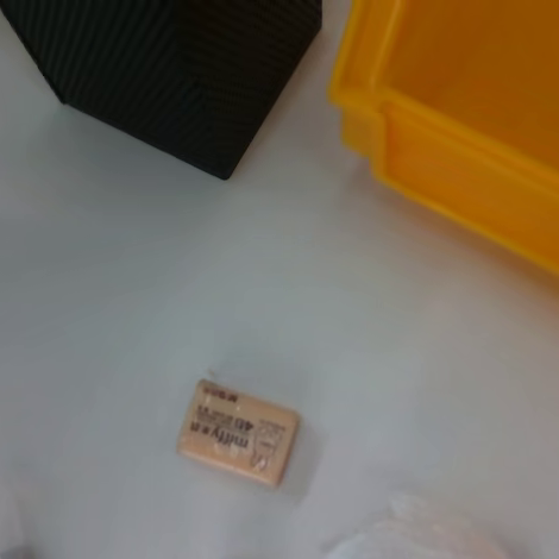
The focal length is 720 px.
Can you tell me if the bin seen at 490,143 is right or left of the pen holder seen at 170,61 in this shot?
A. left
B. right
B. right
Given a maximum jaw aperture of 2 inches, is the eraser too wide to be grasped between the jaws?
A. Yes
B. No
B. No
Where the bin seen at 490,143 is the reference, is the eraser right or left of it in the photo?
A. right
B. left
B. left
